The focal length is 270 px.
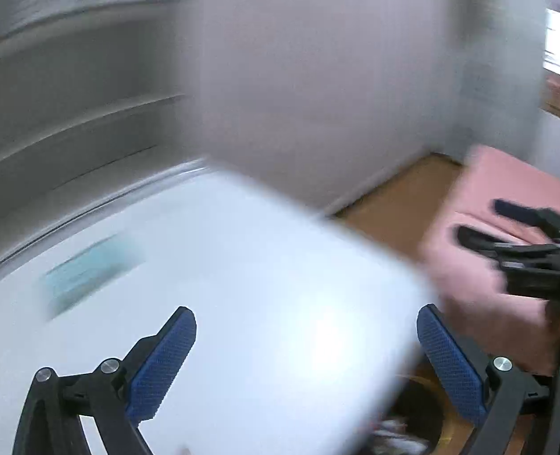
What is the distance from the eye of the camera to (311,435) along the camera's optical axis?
0.134 meters

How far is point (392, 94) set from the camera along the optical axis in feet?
4.143

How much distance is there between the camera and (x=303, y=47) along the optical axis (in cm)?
73.1

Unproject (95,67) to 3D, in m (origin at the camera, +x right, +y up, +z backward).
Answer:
(-0.339, 0.284, -0.346)

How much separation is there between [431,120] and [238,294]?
7.659 ft

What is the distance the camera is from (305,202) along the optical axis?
1110 millimetres

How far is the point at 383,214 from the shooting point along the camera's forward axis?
1521 millimetres

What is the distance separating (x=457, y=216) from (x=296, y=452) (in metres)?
0.844

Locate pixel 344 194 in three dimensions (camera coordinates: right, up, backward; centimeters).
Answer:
(31.4, 16.3, -132.0)

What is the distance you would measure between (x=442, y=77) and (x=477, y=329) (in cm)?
216.5

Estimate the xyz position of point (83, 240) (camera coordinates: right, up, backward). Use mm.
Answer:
(-253, -16, -286)

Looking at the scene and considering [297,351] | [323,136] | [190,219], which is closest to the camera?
[297,351]

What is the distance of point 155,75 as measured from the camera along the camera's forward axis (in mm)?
402

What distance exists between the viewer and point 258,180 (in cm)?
86.7

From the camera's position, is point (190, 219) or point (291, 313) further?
point (190, 219)

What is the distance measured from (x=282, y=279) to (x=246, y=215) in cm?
11.4

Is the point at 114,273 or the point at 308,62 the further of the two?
the point at 308,62

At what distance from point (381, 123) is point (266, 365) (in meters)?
1.397

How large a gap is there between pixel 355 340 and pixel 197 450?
0.142 metres

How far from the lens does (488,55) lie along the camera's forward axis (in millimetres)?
1577

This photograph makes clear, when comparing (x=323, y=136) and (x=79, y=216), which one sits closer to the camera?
(x=79, y=216)

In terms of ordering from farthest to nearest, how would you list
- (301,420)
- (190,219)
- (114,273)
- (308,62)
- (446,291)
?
(308,62) → (446,291) → (190,219) → (114,273) → (301,420)

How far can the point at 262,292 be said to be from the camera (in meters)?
0.237
